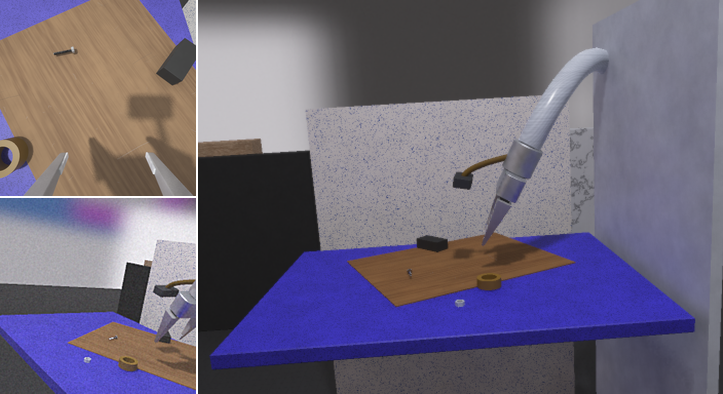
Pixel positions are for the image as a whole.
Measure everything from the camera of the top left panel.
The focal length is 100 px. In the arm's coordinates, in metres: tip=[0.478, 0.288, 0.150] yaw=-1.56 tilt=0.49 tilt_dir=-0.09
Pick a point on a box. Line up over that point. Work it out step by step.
Box: at (179, 62)
Spot straight below the gripper: (104, 141)
Offset right in the picture ≈ 0.132 m
Offset up in the picture ≈ 0.139 m
Picture right, in the arm's axes = (cos(yaw), sin(yaw)) = (cos(-1.56), sin(-1.56)) = (0.011, -1.000)
Picture up, in the arm's axes = (-sin(yaw), cos(yaw)) = (1.000, 0.011)
Move = offset right * picture right + offset up * picture up = 0.132 * (0.011, -1.000) + 0.139 * (1.000, 0.011) = (0.140, -0.130) m
Target = tip + move = (0.478, 0.288) + (0.140, -0.130) = (0.618, 0.158) m
Length of the move = sqrt(0.140^2 + (-0.130)^2) = 0.191 m
Already lined up (within 0.02 m)? 0.191 >= 0.02, so no
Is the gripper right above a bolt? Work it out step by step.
Bolt: at (65, 51)
Spot straight below the gripper: (104, 141)
Offset right in the picture ≈ -0.075 m
Offset up in the picture ≈ 0.163 m
Picture right, in the arm's axes = (cos(yaw), sin(yaw)) = (cos(-1.56), sin(-1.56)) = (0.011, -1.000)
Picture up, in the arm's axes = (-sin(yaw), cos(yaw)) = (1.000, 0.011)
Move = offset right * picture right + offset up * picture up = -0.075 * (0.011, -1.000) + 0.163 * (1.000, 0.011) = (0.162, 0.077) m
Target = tip + move = (0.478, 0.288) + (0.162, 0.077) = (0.640, 0.365) m
Length of the move = sqrt(0.162^2 + 0.077^2) = 0.179 m
Lined up (within 0.02 m)? 0.179 >= 0.02, so no
